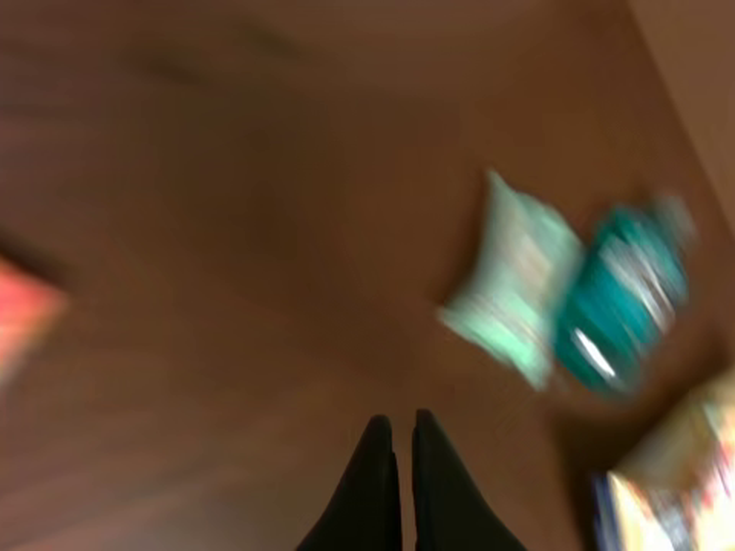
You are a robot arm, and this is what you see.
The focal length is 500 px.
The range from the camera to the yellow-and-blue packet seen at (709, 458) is 13.7 inches.
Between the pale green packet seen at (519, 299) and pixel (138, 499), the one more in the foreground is pixel (138, 499).
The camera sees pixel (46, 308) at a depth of 11.0 inches.
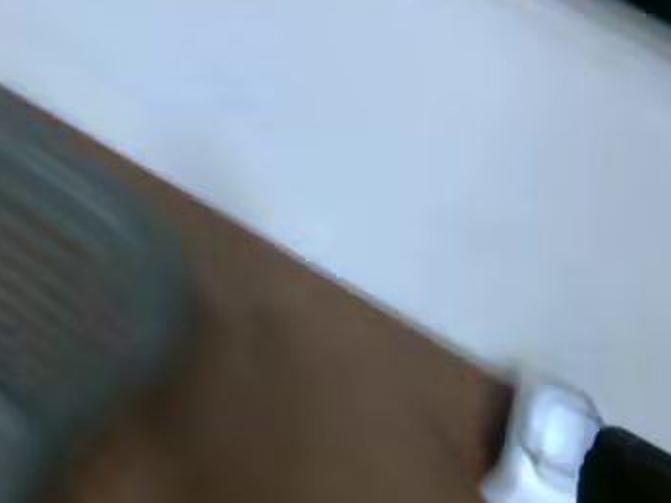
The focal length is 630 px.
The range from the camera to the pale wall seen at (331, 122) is 24.0 inches.
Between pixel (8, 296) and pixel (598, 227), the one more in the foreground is pixel (8, 296).
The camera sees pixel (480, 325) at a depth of 28.4 inches.
